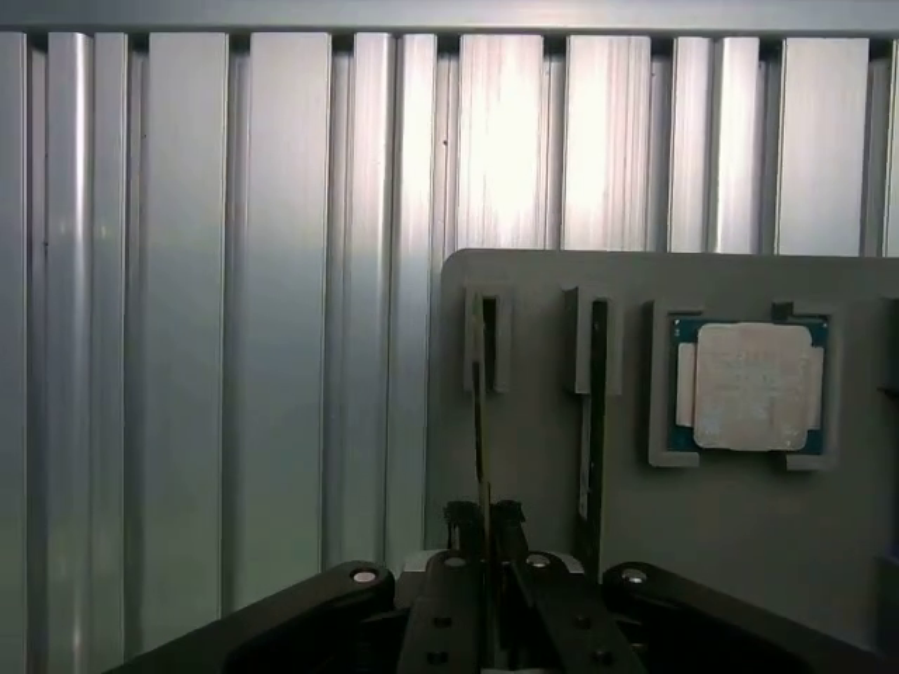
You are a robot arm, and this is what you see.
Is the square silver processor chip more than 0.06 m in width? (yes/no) No
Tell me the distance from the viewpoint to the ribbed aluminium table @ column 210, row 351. 0.211 m from the camera.
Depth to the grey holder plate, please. That's 0.200 m.
